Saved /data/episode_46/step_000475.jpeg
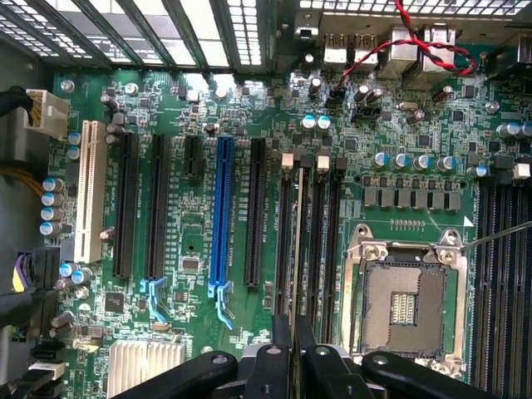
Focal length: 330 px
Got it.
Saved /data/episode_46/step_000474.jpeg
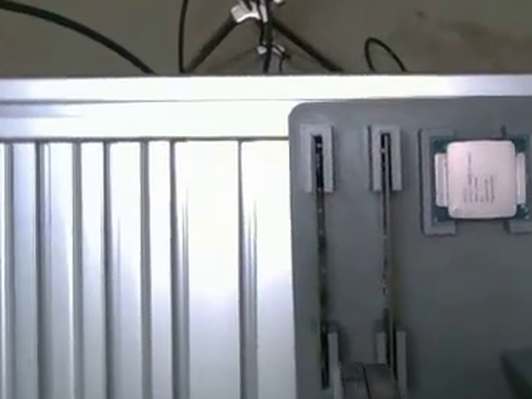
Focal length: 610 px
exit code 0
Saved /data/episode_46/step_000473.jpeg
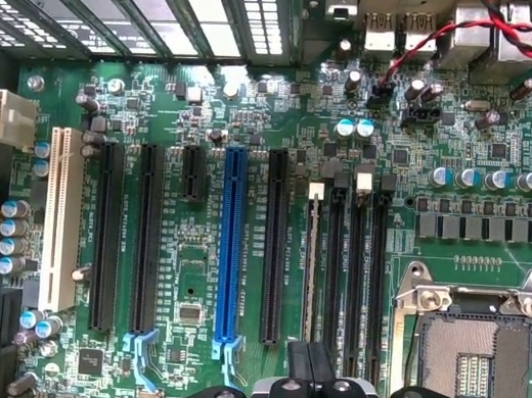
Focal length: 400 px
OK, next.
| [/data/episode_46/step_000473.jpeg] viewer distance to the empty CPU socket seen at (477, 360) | 18.2 centimeters |
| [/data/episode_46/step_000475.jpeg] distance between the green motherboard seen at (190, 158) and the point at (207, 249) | 5.8 centimeters |
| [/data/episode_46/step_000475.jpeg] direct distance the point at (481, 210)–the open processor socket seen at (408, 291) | 6.8 centimeters |
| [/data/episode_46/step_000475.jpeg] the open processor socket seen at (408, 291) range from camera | 20.3 centimeters |
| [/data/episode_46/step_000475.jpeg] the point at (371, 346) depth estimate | 20.2 centimeters |
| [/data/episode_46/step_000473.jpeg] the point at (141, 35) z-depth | 17.8 centimeters |
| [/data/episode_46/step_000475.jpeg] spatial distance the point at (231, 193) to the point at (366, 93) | 10.2 centimeters |
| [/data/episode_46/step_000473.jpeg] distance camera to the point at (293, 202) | 19.4 centimeters |
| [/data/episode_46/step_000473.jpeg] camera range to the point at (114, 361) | 19.6 centimeters |
